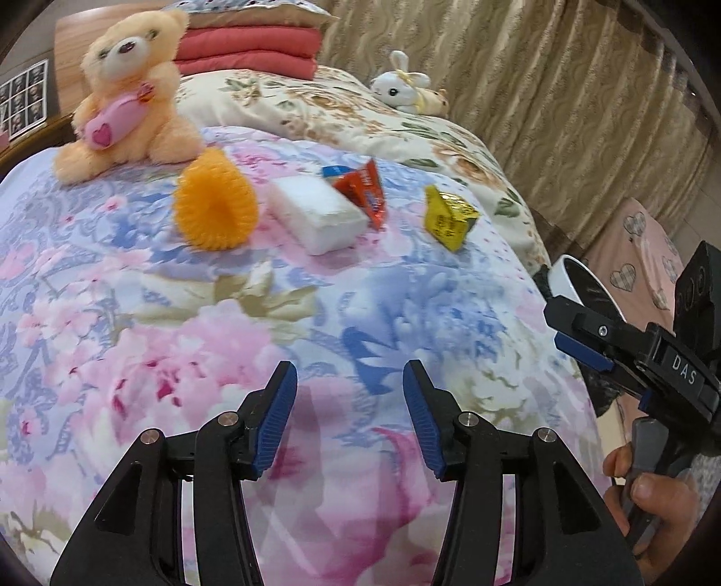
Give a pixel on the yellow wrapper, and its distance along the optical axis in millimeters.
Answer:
[449,219], 243 millimeters

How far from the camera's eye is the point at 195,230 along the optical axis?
0.520 ft

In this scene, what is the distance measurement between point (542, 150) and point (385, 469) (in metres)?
1.809

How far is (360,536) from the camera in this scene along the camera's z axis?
91 mm

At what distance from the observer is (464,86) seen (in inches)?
43.27

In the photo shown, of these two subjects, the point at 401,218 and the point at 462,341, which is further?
the point at 401,218

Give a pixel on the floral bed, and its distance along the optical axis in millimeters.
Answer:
(135, 280), 143 millimeters

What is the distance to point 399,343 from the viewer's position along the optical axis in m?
0.170

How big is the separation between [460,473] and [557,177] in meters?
1.887

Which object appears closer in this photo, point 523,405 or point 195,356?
point 195,356

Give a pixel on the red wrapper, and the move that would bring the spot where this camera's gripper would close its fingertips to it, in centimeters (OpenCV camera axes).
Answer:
[363,189], offset (1.5, -13.0, 10.5)

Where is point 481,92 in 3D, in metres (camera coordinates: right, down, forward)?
(0.720, -1.085, 1.050)

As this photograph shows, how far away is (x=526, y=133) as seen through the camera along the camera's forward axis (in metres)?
1.121

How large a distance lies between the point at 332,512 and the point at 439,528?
5.7 centimetres

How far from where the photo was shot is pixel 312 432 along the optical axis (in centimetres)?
12.1

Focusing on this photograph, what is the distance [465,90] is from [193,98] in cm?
137.8

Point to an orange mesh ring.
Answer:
[216,203]

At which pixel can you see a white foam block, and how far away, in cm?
(318, 212), 18.9 cm

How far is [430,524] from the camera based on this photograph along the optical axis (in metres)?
0.099

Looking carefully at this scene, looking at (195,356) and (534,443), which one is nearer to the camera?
(534,443)

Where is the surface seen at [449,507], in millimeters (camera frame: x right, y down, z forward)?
(53, 109, 106)

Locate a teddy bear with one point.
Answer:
[131,90]

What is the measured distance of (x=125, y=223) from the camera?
17.1cm
